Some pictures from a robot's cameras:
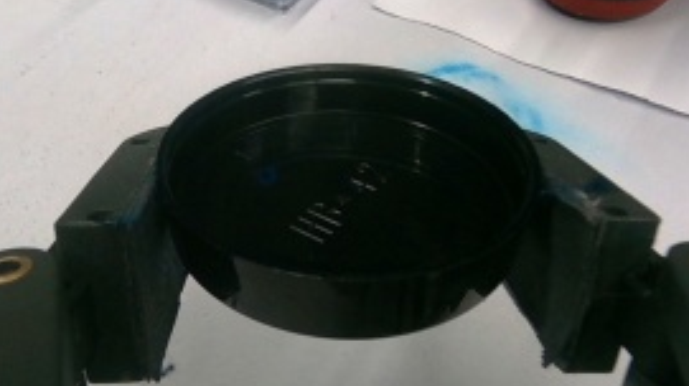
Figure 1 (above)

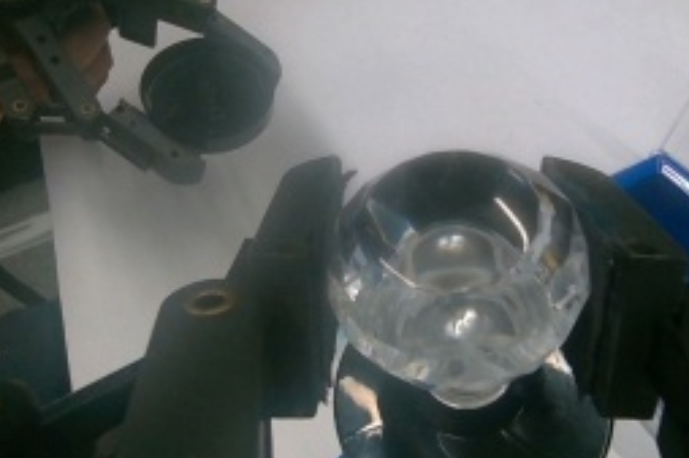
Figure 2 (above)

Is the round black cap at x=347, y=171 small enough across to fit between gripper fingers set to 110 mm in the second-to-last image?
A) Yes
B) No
A
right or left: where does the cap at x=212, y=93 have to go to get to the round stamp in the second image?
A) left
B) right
B
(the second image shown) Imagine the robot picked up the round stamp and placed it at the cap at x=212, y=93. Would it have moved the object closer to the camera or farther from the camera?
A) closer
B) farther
B
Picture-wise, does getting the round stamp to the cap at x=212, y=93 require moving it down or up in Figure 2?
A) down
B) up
B
